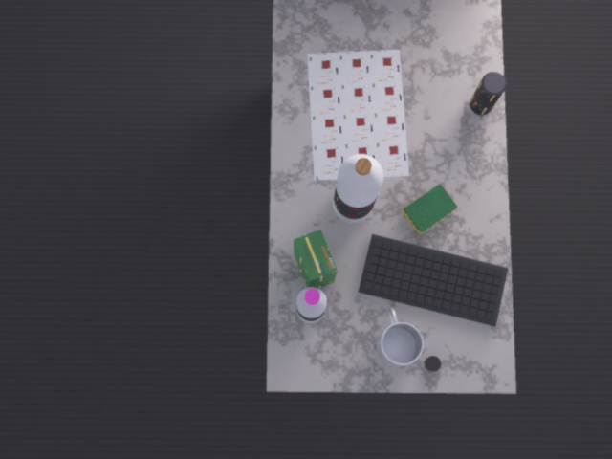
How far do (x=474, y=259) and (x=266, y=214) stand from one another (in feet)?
3.256

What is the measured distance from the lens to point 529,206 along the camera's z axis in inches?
106.06

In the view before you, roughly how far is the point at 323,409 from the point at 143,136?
1036mm

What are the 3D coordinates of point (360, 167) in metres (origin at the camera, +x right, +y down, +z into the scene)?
(0.101, -0.113, 1.554)

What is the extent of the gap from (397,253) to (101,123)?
1.312 metres

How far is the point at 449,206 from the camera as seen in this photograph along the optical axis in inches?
72.25

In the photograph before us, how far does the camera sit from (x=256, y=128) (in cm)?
273.7

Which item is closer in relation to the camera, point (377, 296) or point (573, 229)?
point (377, 296)

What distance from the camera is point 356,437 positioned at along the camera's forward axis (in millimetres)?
2550

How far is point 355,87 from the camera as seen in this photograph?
1.912 metres

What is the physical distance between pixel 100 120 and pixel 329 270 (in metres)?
1.367

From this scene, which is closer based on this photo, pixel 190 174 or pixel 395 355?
pixel 395 355

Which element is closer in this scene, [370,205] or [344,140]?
[370,205]

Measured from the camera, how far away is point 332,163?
1877 millimetres

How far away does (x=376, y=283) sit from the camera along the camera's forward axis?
1.812 meters

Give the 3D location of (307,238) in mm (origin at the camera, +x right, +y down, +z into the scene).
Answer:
(3, 18, 1664)

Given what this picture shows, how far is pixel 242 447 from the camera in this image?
254.2cm

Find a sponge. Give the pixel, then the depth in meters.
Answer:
(429, 208), 1.833 meters
